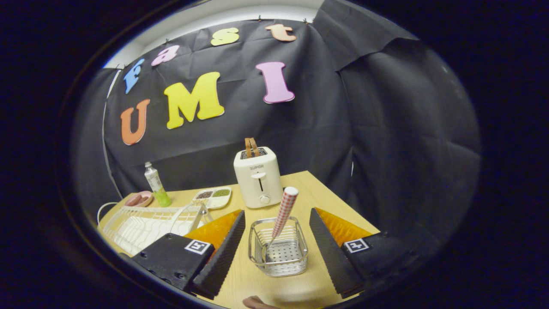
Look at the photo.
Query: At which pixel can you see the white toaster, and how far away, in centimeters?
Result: (258, 177), 33.7 cm
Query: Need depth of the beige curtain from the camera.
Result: The camera can't see the beige curtain from here.
